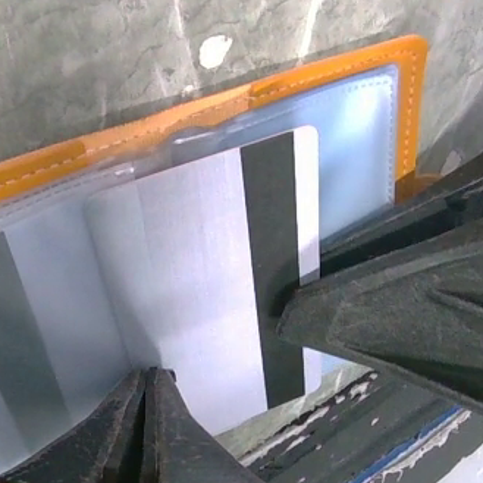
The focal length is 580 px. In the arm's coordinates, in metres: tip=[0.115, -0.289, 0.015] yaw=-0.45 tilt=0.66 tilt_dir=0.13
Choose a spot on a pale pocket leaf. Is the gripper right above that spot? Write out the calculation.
Pale pocket leaf: pixel (184, 270)
Where the gripper would land: (150, 363)
Error right in the picture ≈ 0.004 m
Error up in the picture ≈ 0.032 m
Picture right, in the arm's axes = (cos(yaw), sin(yaw)) = (cos(-0.45), sin(-0.45)) = (0.900, -0.435)
Picture up, in the arm's axes = (-sin(yaw), cos(yaw)) = (0.435, 0.900)
Move = error right * picture right + error up * picture up = 0.004 * (0.900, -0.435) + 0.032 * (0.435, 0.900) = (0.018, 0.027) m
New position = tip + move = (0.115, -0.289) + (0.018, 0.027) = (0.133, -0.262) m
Distance to move = sqrt(0.018^2 + 0.027^2) = 0.032 m
Lined up (within 0.02 m)? 0.032 >= 0.02, so no
